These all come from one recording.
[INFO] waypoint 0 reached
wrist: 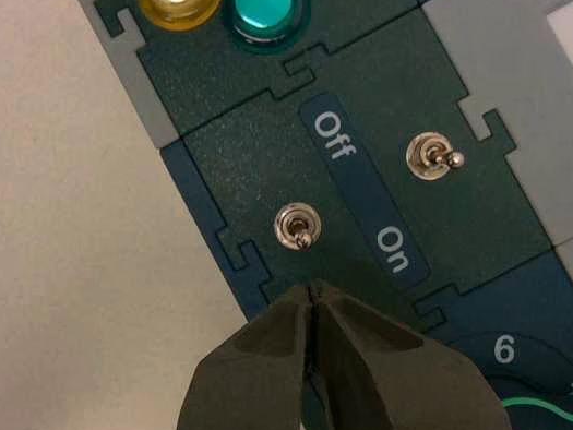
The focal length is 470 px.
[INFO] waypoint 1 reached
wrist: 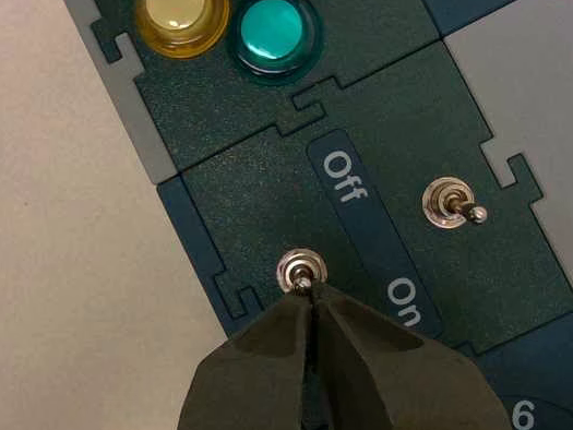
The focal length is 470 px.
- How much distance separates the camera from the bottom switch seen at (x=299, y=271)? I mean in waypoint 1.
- 15.7 cm.
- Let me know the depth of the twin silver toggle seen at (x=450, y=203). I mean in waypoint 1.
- Maybe 14.8 cm.
